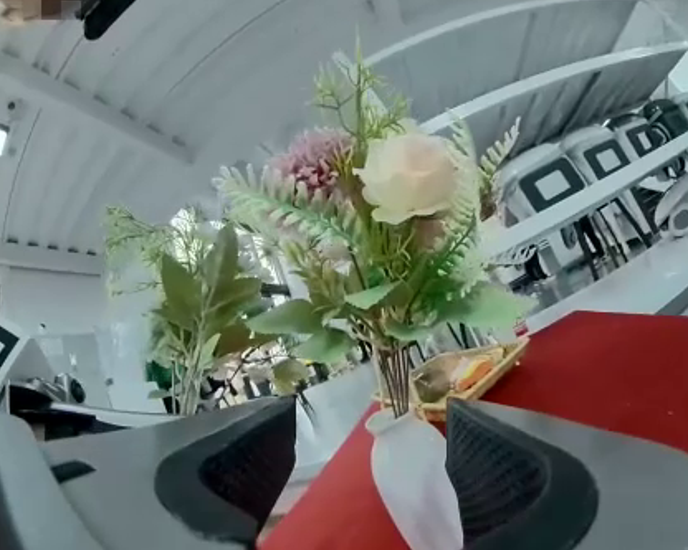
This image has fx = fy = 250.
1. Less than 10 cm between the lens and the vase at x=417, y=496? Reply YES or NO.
NO
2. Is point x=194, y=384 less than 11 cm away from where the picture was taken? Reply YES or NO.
NO
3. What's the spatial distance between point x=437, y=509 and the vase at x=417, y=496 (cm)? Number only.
1.6
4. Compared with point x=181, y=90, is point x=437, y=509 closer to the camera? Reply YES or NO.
YES
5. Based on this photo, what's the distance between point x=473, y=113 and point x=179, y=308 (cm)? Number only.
90.6
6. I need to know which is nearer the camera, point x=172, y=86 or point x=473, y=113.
point x=473, y=113
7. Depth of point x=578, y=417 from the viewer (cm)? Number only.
17.7
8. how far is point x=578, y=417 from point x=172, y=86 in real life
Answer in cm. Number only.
236.0
